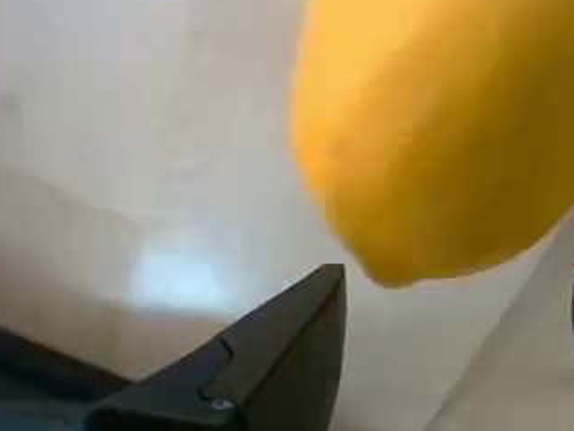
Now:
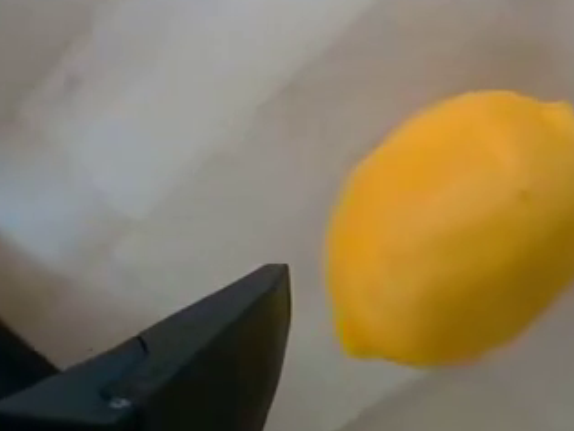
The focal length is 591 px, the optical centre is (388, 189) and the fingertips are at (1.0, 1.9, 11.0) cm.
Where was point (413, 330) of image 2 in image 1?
[417, 225]
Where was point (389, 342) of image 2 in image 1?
[399, 254]
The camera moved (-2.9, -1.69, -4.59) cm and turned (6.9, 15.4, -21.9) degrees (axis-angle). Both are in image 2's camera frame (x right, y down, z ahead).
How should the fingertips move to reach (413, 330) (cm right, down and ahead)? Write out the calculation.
Same point in image 1: (417, 225)
Lens distortion: small
With the camera's turn undone = (417, 225) rotated by (-6.9, -15.4, 21.9) degrees = (229, 276)
Parallax in x = 229 − 413 = -184 px
Pixels from centre = 229 − 388 = -159 px
Depth = (focal length × move right − pixels from centre × move ahead) ÷ parallax = (591 × (-2.9) − (-159) × (-4.59)) ÷ (-184) = (-1713.9 − 729.81) ÷ (-184) = -2443.71 ÷ (-184) = 13.3 cm
Right of the camera = (x − centre x) × depth ÷ focal length = (413 − 388) × 13.3 ÷ 591 = 0.6 cm
Down from the camera = (y − centre y) × depth ÷ focal length = (330 − 189) × 13.3 ÷ 591 = 3.2 cm
Offset = (right, down, depth) − fingertips = (0.6, 3.2, 13.3) − (1.0, 1.9, 11.0) = (-0.4, 1.3, 2.3) cm
If I closed now, would that point be between the fingertips? no
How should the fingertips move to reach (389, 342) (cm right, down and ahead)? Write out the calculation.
Same point in image 1: (399, 254)
Lens distortion: small
With the camera's turn undone = (399, 254) rotated by (-6.9, -15.4, 21.9) degrees = (198, 298)
Parallax in x = 198 − 389 = -191 px
Pixels from centre = 198 − 388 = -190 px
Depth = (focal length × move right − pixels from centre × move ahead) ÷ parallax = (591 × (-2.9) − (-190) × (-4.59)) ÷ (-191) = (-1713.9 − 872.1) ÷ (-191) = -2586 ÷ (-191) = 13.5 cm
Right of the camera = (x − centre x) × depth ÷ focal length = (389 − 388) × 13.5 ÷ 591 = 0.0 cm
Down from the camera = (y − centre y) × depth ÷ focal length = (342 − 189) × 13.5 ÷ 591 = 3.5 cm
Offset = (right, down, depth) − fingertips = (0.0, 3.5, 13.5) − (1.0, 1.9, 11.0) = (-1.0, 1.6, 2.5) cm
If I closed now, would that point be between the fingertips? no
